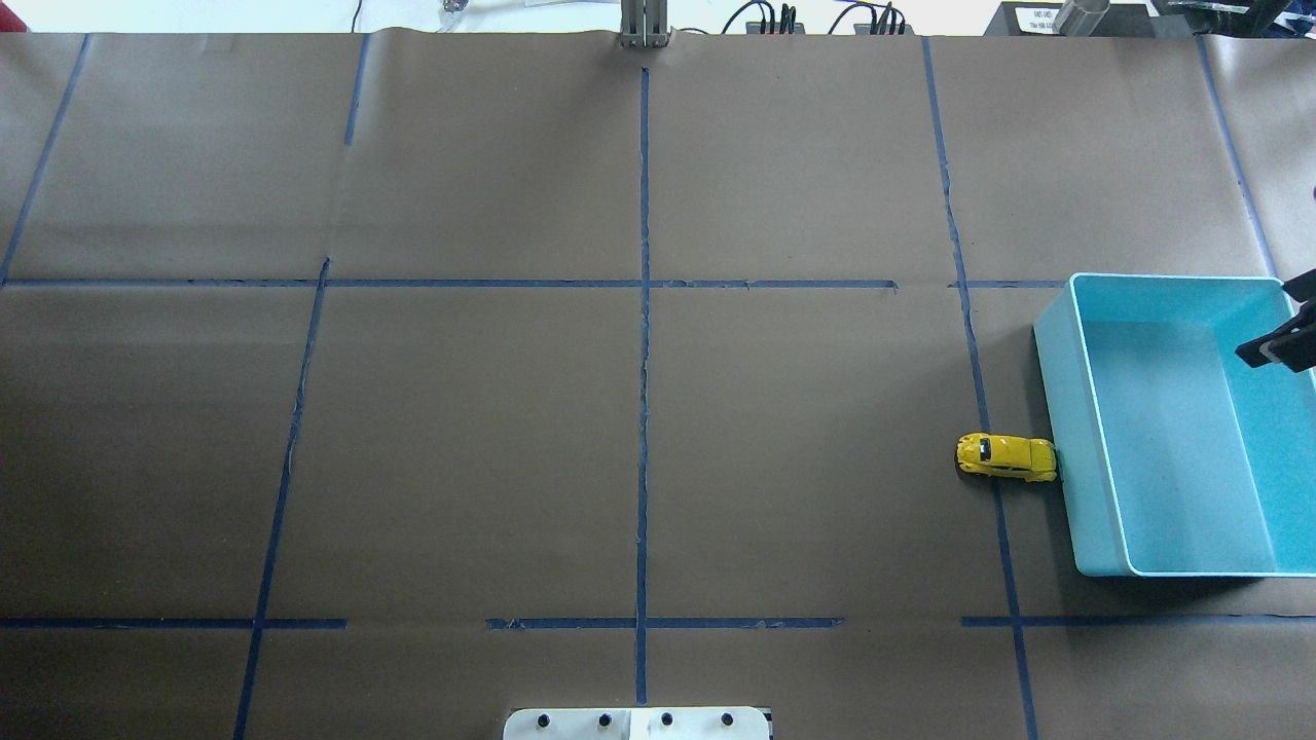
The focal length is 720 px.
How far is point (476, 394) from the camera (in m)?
0.850
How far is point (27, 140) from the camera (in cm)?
96.5
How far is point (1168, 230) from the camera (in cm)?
93.1
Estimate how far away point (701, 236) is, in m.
0.927
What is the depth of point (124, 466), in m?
0.813
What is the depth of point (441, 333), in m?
0.868
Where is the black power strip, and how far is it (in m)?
(894, 23), 1.129 m
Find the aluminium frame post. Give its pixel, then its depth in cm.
(643, 23), 99.0 cm
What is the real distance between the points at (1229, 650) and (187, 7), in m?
1.702
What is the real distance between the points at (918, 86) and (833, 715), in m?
0.825
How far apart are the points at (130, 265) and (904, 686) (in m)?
1.031
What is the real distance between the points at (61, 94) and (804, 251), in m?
1.035
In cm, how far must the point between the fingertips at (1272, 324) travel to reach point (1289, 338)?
9.1
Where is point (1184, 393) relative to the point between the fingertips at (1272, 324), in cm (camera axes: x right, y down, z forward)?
8.2, 6.7, 21.7
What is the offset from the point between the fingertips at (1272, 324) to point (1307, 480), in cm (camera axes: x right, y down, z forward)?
14.8, 15.6, 13.1
